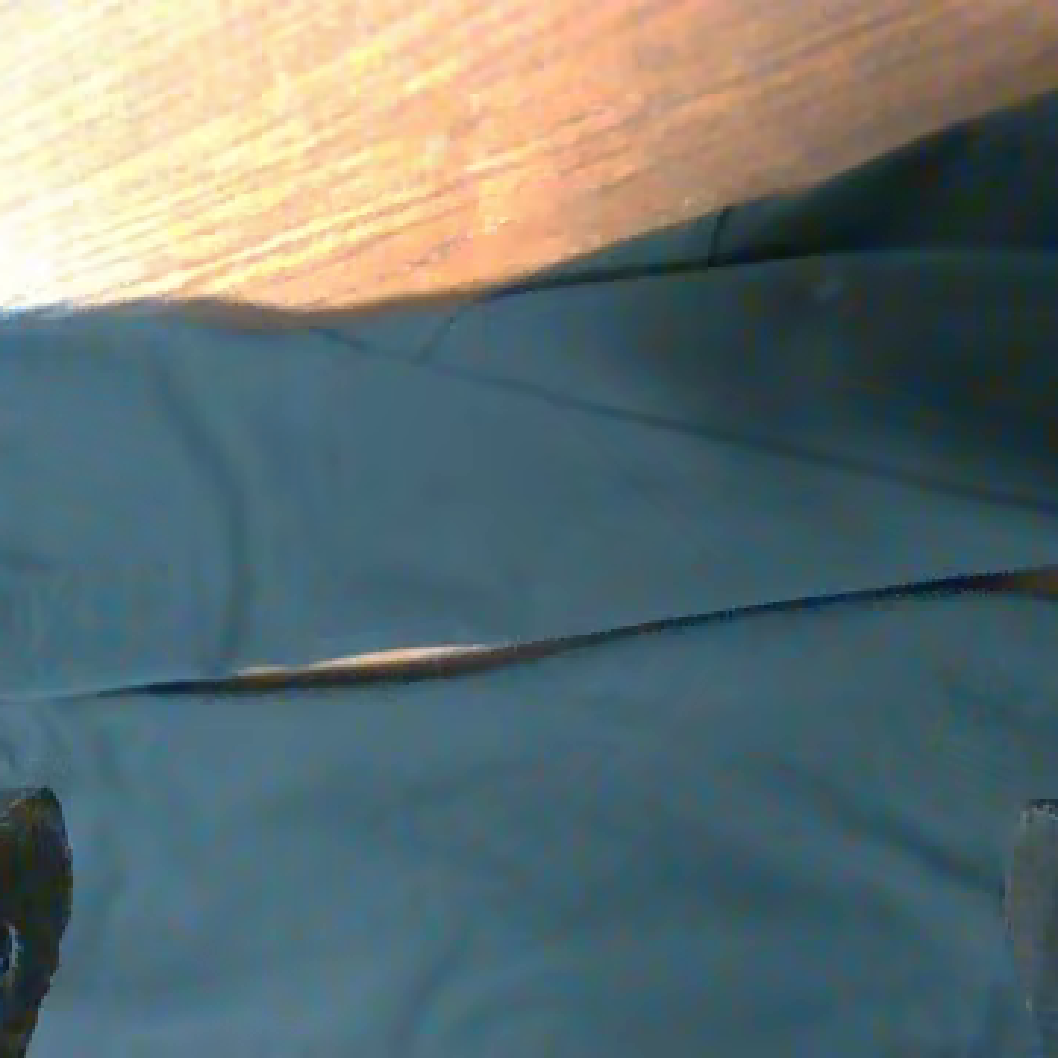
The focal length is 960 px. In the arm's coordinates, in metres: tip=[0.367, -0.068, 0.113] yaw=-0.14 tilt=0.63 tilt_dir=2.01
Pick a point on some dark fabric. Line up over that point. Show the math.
Dark fabric: pixel (991, 362)
Going straight down, the gripper lands at: (744, 728)
Offset right in the image: about 0.050 m
Offset up in the image: about 0.073 m
Image right, in the arm's axes = (cos(yaw), sin(yaw)) = (cos(-0.14), sin(-0.14)) = (0.990, -0.140)
Image up, in the arm's axes = (-sin(yaw), cos(yaw)) = (0.140, 0.990)
Move = offset right * image right + offset up * image up = 0.050 * (0.990, -0.140) + 0.073 * (0.140, 0.990) = (0.060, 0.065) m
Goal = tip + move = (0.367, -0.068) + (0.060, 0.065) = (0.427, -0.003) m
Distance to move = sqrt(0.060^2 + 0.065^2) = 0.088 m
Lined up to begin with (within 0.02 m)? 0.088 >= 0.02, so no
